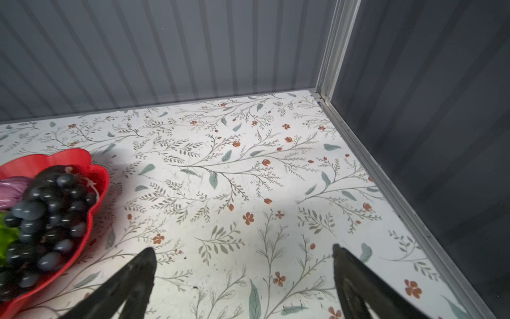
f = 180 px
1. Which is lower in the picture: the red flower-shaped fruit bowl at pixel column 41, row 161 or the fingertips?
The fingertips.
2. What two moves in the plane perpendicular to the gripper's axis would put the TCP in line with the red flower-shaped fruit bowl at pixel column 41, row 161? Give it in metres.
Left: 0.337 m; down: 0.054 m.
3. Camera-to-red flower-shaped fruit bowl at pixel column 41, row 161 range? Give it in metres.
0.297 m.
